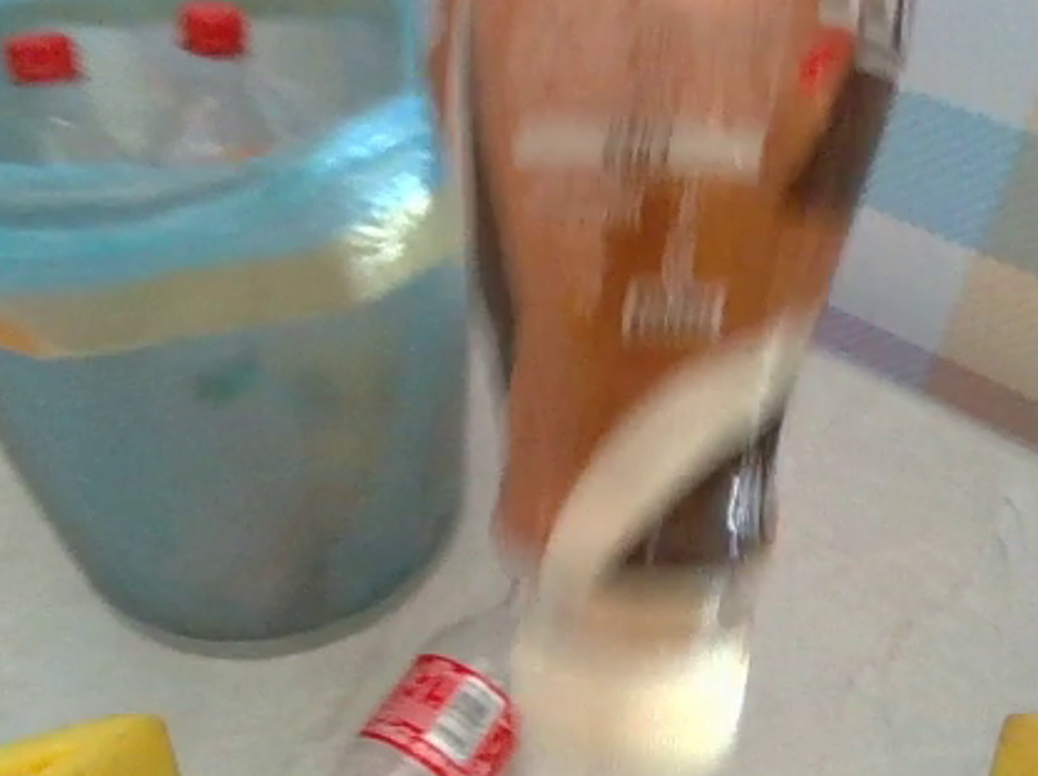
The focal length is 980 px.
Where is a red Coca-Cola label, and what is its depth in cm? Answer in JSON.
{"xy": [449, 717], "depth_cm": 40.1}
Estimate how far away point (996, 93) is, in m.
0.57
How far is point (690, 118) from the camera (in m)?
0.10
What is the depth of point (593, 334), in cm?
10.9
